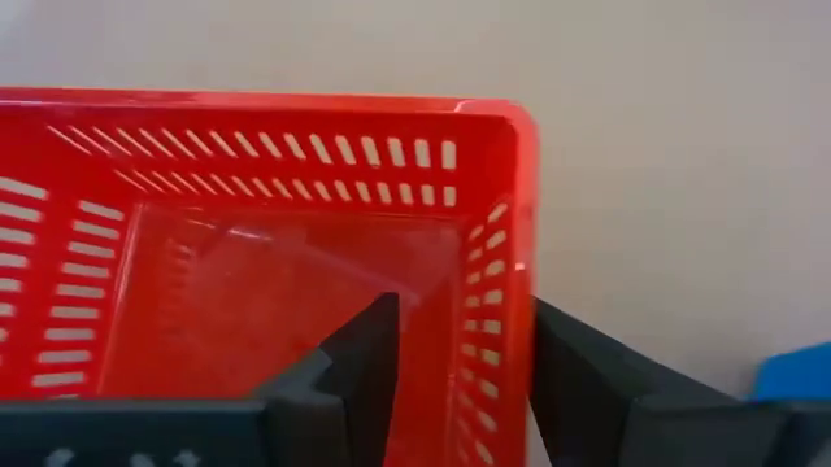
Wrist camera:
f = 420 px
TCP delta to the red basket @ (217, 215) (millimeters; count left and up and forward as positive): [85, 10, 51]
